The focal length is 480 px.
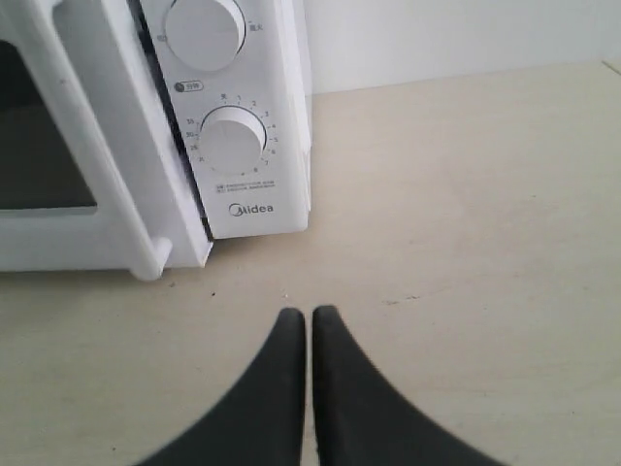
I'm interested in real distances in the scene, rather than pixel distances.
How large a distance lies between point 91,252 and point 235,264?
4.37 inches

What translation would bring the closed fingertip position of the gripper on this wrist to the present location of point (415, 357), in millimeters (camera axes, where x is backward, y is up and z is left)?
(-190, -62, -70)

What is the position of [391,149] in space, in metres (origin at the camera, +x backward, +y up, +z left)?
(-0.530, 0.069, -0.091)

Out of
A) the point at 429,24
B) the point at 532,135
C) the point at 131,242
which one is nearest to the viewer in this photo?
the point at 131,242

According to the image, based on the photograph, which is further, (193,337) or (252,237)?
(252,237)

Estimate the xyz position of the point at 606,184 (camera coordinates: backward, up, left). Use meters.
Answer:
(-0.432, 0.025, -0.267)

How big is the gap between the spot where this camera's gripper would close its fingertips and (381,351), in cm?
21.1

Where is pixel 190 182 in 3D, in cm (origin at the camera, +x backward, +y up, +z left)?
(-37.7, 2.4, 9.3)

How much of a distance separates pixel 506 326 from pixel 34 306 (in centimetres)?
36.3

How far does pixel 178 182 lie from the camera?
357 mm

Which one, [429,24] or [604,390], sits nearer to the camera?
[604,390]

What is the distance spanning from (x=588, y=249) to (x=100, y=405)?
366mm

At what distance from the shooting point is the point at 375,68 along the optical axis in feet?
2.168

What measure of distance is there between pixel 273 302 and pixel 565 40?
1.780 ft

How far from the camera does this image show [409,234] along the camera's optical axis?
41.1 cm

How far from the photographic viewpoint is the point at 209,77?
1.033 ft

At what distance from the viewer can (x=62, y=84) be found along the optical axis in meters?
0.256

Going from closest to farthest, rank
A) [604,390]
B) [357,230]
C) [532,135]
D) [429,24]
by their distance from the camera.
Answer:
[604,390], [357,230], [532,135], [429,24]

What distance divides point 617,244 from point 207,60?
33.1 centimetres

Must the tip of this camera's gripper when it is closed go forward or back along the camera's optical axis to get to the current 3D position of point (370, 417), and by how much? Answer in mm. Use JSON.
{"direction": "back", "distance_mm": 51}

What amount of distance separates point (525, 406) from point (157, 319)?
25.7 centimetres

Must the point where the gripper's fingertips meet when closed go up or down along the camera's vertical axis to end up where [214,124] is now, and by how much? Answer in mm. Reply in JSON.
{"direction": "up", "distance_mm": 91}

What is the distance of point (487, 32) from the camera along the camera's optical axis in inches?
24.84

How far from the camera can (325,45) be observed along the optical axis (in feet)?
2.106

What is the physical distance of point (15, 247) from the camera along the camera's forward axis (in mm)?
381

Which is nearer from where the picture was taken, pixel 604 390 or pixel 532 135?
pixel 604 390

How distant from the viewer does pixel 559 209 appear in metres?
0.414
